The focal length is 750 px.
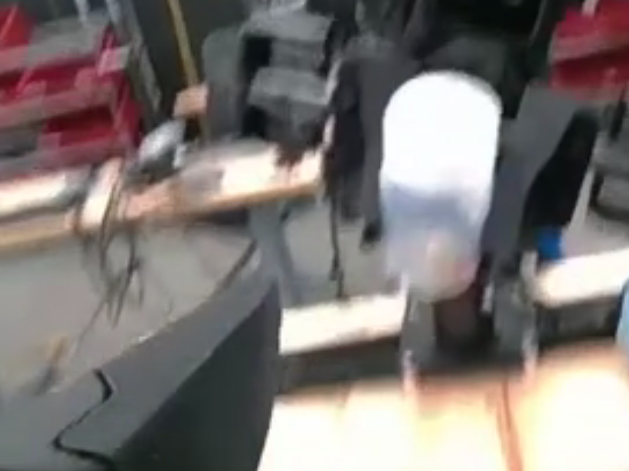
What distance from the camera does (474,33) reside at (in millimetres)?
282

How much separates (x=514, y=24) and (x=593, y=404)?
40.0 centimetres

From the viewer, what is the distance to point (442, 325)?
69.9 cm

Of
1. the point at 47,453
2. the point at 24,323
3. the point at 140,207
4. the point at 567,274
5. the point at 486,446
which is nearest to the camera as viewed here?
the point at 47,453

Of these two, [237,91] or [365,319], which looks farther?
[365,319]

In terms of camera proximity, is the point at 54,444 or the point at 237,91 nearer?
the point at 54,444

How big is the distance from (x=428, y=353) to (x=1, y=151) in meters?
4.613

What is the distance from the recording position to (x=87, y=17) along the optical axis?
481.3 cm

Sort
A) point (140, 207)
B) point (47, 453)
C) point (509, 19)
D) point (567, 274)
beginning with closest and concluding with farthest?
point (47, 453)
point (509, 19)
point (567, 274)
point (140, 207)

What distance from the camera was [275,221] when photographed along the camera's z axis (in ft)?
7.684

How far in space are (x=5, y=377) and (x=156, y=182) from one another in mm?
1349

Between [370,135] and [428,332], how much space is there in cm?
48.5

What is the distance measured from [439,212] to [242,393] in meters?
0.131

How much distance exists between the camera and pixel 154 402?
0.072 meters

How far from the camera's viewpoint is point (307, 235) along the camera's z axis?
2590mm

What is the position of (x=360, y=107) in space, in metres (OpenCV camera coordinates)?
(0.017, -0.047, 0.271)

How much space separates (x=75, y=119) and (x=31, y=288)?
1262 millimetres

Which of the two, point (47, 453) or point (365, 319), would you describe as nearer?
point (47, 453)

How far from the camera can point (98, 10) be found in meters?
4.806

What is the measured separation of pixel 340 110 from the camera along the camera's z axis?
0.275 meters

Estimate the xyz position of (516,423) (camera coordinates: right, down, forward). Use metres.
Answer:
(0.161, 0.148, 0.589)

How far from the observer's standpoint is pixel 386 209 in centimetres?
22.5

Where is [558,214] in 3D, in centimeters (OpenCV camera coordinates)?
(9.4, -0.8, 28.0)
